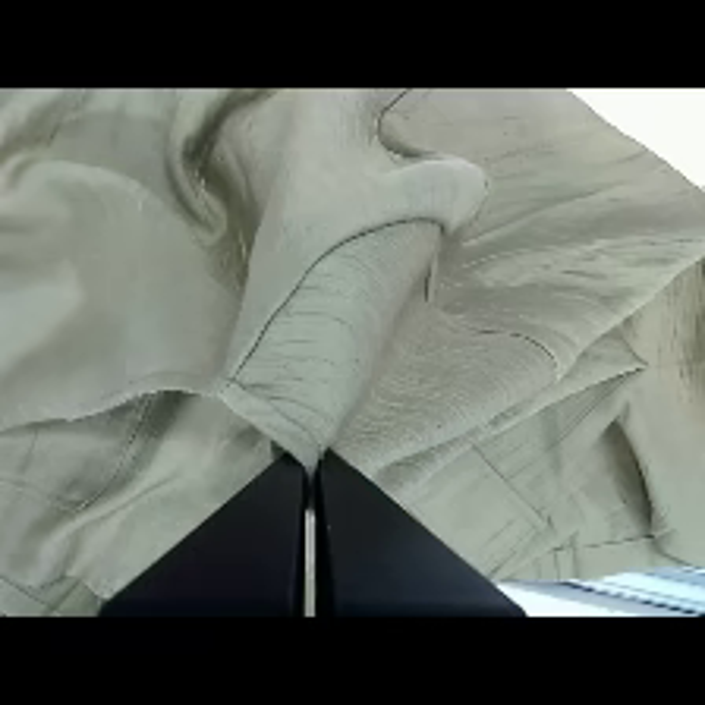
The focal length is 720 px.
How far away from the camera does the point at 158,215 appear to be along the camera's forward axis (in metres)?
0.337

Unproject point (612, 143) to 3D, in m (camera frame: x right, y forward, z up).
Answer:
(0.128, 0.302, 0.103)

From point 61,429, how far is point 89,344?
9.0cm

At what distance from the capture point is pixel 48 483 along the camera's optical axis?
0.420 metres

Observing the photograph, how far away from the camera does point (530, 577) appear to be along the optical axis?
1.315 ft

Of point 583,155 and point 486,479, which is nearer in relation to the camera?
point 583,155

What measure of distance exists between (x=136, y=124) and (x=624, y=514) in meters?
0.316

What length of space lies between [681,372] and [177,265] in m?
0.250

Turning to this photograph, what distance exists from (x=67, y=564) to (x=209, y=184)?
9.49 inches

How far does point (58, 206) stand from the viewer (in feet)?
1.119

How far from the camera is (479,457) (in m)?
0.388

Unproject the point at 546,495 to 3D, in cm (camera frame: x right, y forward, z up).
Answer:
(12.8, 38.6, -5.7)

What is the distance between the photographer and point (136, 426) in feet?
1.349

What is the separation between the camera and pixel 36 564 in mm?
422

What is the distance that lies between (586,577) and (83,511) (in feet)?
0.940

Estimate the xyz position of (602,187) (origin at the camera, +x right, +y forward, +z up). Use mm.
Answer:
(122, 299, 84)

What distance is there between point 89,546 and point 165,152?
0.761 ft

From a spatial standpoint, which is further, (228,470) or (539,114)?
(228,470)

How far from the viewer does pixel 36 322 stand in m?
0.346

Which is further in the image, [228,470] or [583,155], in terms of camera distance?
[228,470]

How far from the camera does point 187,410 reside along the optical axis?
1.334ft
